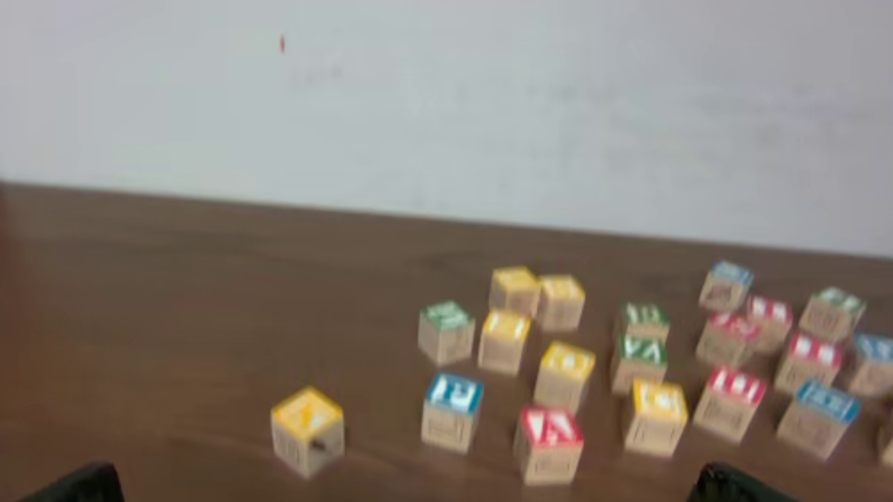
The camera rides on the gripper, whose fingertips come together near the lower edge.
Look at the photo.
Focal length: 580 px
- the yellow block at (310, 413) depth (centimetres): 32.2
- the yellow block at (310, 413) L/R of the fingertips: left
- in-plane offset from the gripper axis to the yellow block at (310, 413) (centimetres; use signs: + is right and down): (-5.1, 13.0)
